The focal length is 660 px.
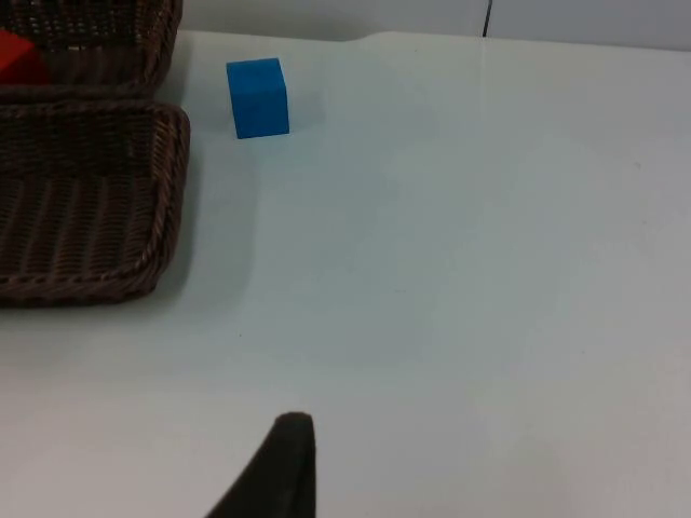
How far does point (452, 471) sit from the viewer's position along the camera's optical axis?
40.3 cm

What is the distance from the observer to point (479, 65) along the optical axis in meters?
0.694

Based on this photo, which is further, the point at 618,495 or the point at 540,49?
the point at 540,49

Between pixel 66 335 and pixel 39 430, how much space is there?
7.3 cm

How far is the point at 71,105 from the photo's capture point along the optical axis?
533 millimetres

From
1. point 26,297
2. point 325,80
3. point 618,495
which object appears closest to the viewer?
point 618,495

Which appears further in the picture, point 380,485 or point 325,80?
point 325,80

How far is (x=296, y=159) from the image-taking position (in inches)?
23.38

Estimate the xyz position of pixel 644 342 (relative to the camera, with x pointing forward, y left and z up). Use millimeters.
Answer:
(468, -211, -46)

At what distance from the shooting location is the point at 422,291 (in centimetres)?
49.5

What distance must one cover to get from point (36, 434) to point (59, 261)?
0.445 ft

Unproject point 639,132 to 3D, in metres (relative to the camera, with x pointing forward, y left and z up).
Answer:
(0.625, -0.278, 0.137)

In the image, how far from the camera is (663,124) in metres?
0.633

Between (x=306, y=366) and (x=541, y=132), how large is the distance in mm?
337

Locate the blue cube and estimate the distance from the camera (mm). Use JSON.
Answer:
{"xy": [257, 99], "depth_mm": 580}

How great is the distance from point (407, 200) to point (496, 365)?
0.173 meters

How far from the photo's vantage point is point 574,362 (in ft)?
1.496

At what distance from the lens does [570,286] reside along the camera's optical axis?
19.68 inches
